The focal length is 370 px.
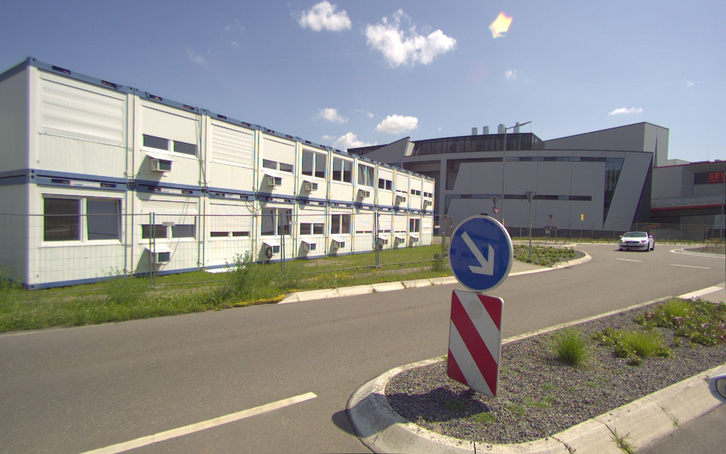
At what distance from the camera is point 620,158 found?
60.6 m

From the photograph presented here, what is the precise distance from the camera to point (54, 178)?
9824 mm

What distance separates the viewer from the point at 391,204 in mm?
25742

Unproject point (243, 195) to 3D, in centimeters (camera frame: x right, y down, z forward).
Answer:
(-493, -134, 1503)

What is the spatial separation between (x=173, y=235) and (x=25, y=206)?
13.0ft

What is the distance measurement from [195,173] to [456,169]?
2288 inches

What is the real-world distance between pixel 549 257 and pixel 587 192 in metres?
52.9

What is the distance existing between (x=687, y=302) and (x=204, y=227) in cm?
1360

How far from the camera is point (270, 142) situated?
53.1 ft

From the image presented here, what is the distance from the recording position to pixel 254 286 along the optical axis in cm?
769

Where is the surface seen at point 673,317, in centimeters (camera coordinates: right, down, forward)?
(484, 132, 586)

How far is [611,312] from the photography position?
6.24 meters

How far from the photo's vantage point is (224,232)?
1421cm

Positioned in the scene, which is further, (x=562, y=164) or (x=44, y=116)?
(x=562, y=164)

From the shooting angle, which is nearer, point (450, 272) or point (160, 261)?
point (450, 272)

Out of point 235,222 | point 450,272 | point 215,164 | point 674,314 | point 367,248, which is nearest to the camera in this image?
point 450,272

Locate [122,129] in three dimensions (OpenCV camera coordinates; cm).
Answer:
(-725, -287, 1111)

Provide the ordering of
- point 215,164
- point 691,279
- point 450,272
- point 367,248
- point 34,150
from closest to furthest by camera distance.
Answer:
point 450,272, point 34,150, point 691,279, point 215,164, point 367,248

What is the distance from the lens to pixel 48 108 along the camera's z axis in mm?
9632

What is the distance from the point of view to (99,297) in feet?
21.9

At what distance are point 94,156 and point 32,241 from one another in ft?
8.70

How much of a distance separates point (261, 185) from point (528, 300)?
11698 mm

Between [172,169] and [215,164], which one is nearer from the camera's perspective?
[172,169]
